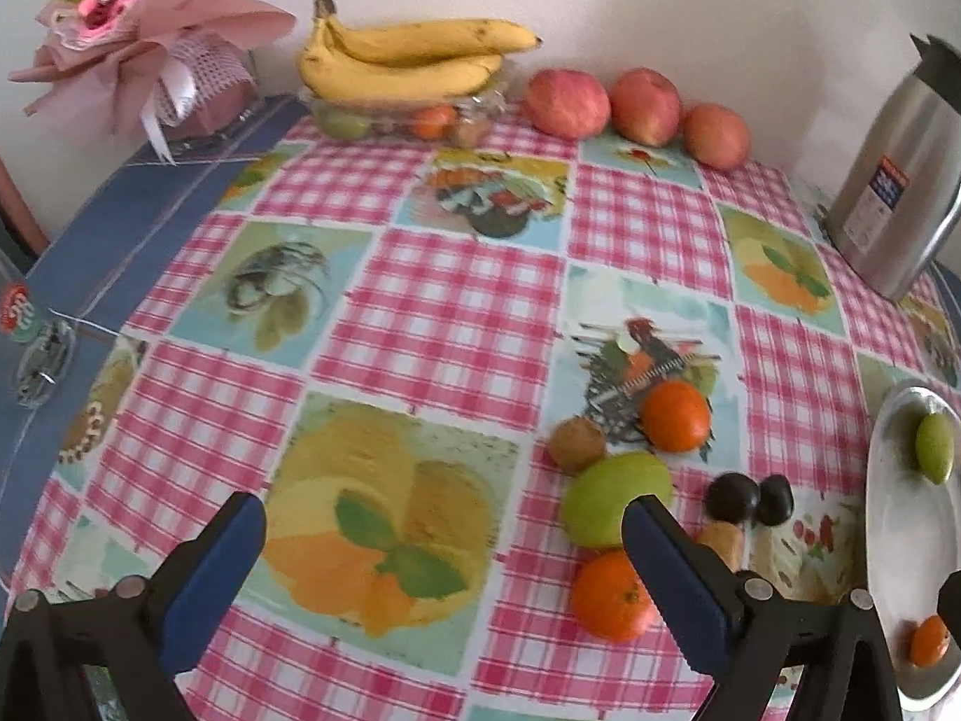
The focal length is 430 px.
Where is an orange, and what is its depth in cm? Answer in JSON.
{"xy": [612, 588], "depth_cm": 13.8}
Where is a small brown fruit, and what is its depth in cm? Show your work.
Pixel: (574, 442)
Edge pixels: (551, 459), (599, 428)
Size in pixels = sqrt((599 - 551)^2 + (459 - 428)^2) = 57 px
True size ≈ 2.5 cm
Depth = focal length * true size / size in pixels = 430 * 2.5 / 57 = 18.9 cm
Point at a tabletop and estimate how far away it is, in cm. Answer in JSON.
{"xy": [454, 297], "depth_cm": 25.2}
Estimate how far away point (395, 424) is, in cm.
21.2
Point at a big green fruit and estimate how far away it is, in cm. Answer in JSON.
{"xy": [615, 497], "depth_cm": 15.5}
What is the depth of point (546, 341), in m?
0.233
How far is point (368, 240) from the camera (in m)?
0.281
